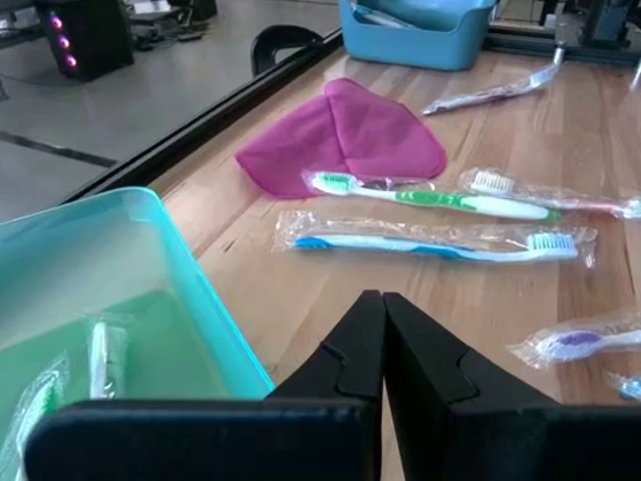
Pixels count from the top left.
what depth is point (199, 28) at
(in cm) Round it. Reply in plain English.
Approximately 436 cm.
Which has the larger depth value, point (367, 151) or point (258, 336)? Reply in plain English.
Point (367, 151) is more distant.
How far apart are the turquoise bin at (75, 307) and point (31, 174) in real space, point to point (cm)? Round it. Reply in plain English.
Somewhere around 245 cm.
